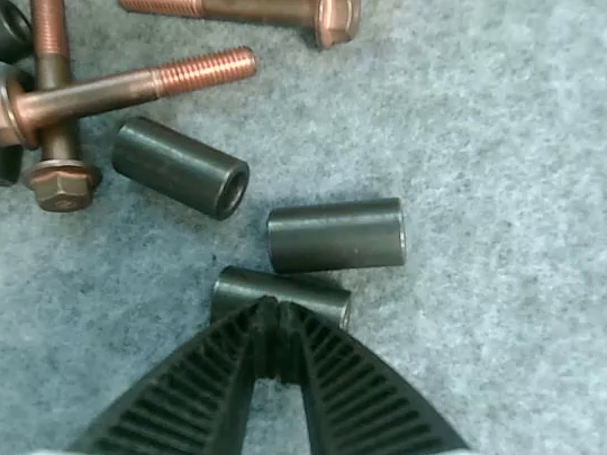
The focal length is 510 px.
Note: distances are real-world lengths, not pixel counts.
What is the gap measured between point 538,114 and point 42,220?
14.8 cm

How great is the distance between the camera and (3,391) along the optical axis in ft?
0.48

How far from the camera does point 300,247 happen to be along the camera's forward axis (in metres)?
0.13

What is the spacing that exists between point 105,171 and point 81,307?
4.1 cm

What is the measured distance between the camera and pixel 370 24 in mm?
151

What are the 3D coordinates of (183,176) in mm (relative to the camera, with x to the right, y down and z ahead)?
(-31, -13, 134)

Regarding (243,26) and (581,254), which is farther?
(243,26)

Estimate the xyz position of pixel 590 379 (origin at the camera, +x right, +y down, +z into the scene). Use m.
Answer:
(0.073, 0.039, 0.129)

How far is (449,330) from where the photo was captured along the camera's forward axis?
0.14m

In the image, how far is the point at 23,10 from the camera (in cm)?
16.8

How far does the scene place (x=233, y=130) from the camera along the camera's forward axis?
151mm

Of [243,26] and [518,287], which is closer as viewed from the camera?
[518,287]

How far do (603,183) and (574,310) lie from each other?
35mm

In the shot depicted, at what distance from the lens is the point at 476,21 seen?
147 millimetres

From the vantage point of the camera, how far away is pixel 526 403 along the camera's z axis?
0.427 feet

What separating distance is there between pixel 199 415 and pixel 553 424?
0.09 meters

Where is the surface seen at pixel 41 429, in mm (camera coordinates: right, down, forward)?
(-73, 56, 144)

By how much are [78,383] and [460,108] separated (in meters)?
0.13

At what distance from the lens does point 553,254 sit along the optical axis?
0.14m
